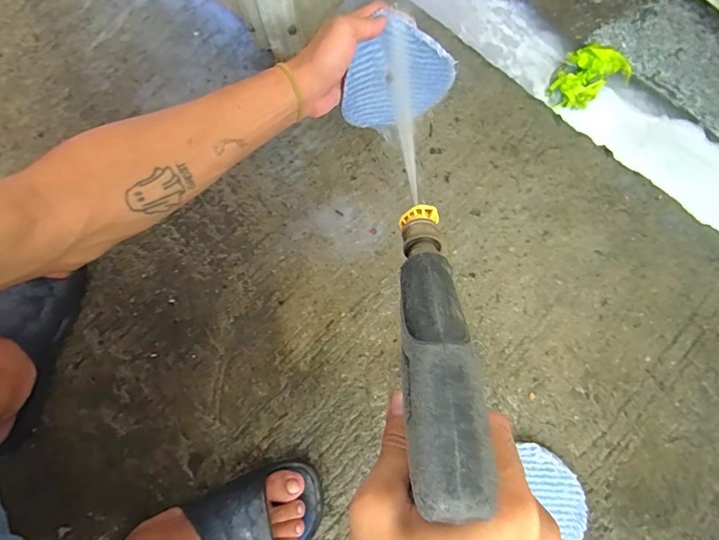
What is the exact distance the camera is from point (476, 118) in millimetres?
599

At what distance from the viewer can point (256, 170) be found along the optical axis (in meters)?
0.585

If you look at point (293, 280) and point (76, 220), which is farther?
point (293, 280)

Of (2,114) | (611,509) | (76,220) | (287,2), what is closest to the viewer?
(76,220)

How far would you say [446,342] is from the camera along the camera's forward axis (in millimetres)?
189

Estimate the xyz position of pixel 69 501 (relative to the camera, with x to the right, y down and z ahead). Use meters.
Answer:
(-0.354, 0.282, 0.528)

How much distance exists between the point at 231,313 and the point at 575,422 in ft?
1.502

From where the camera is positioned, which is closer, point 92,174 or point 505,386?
point 92,174

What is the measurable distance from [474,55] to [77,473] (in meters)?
0.757

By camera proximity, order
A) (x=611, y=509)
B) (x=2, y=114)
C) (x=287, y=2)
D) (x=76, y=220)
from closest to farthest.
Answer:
(x=76, y=220) → (x=287, y=2) → (x=611, y=509) → (x=2, y=114)

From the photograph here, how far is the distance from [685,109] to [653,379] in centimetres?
45.8

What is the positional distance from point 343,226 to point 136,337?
12.00 inches

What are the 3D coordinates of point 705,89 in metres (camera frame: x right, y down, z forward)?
(0.552, -0.288, 0.689)

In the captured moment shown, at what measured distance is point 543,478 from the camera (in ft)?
1.705

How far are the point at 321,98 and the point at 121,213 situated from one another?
21.6 cm

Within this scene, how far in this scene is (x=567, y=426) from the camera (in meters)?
0.540

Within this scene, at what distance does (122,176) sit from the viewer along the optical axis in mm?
328

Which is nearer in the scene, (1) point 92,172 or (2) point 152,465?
(1) point 92,172

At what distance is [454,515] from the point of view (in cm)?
15.3

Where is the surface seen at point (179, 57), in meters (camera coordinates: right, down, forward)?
(-0.253, -0.299, 0.606)

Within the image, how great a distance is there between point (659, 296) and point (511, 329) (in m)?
0.200

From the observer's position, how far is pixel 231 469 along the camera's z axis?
0.538 meters

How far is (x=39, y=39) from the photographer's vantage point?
1.998ft
